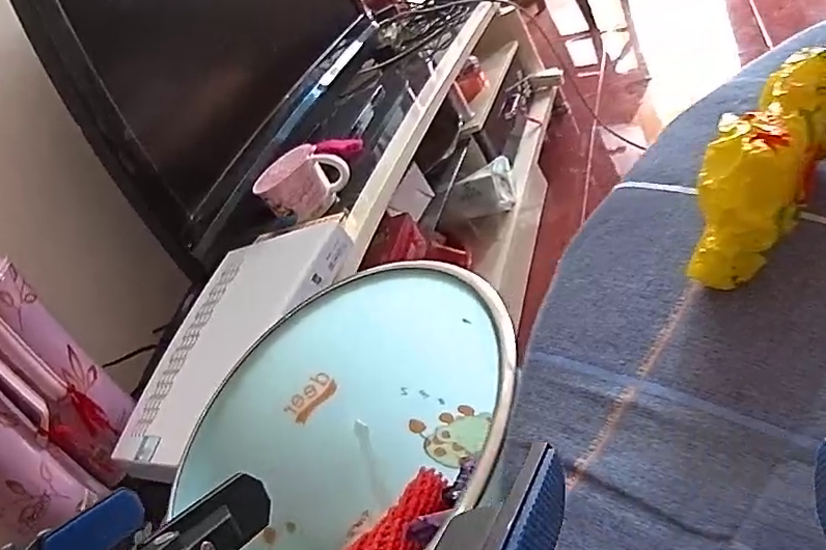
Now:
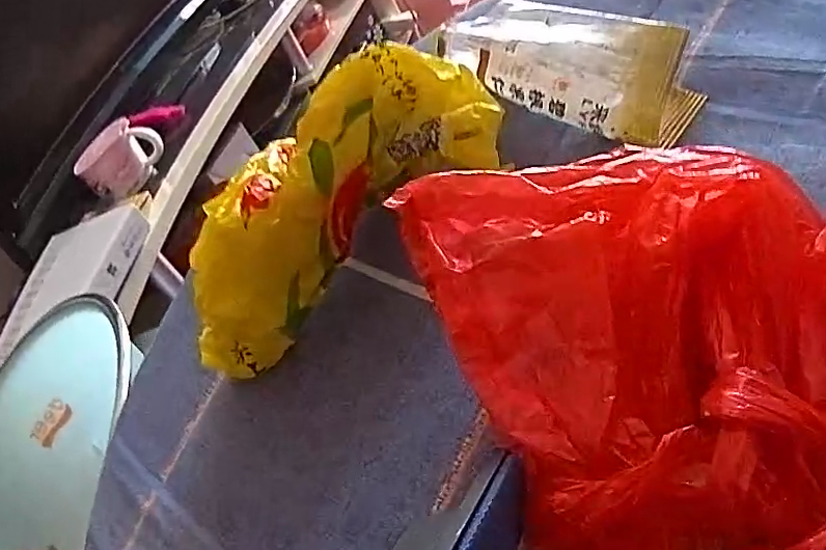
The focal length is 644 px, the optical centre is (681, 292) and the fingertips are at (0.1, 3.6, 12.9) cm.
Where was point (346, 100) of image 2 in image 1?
[811, 86]
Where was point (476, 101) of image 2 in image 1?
out of view
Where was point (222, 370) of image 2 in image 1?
[697, 285]
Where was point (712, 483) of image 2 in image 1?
out of view
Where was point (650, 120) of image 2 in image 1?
out of view
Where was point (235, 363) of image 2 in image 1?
[724, 275]
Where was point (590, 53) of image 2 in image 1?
out of view
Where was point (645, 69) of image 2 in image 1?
out of view
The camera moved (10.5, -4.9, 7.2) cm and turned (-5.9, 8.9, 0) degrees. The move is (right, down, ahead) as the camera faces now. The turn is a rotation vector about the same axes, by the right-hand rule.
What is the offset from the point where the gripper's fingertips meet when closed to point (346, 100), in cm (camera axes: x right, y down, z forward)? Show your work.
Match in image 1: (811, 86)
Lens distortion: too large to triangulate
Depth ≈ 15.3 cm
Right of the camera ≈ -9.2 cm
Down from the camera ≈ -5.3 cm
Offset = (right, down, depth) - fingertips = (-9.2, -5.3, 15.3) - (0.1, 3.6, 12.9) = (-9.3, -8.9, 2.4) cm
Between the fingers? no
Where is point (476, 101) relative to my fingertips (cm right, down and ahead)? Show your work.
Match in image 1: out of view, so can't triangulate
Depth ≈ 18.5 cm
Right of the camera ≈ -6.3 cm
Down from the camera ≈ -5.9 cm
Offset = (right, down, depth) - fingertips = (-6.3, -5.9, 18.5) - (0.1, 3.6, 12.9) = (-6.4, -9.5, 5.6) cm
Between the fingers? no
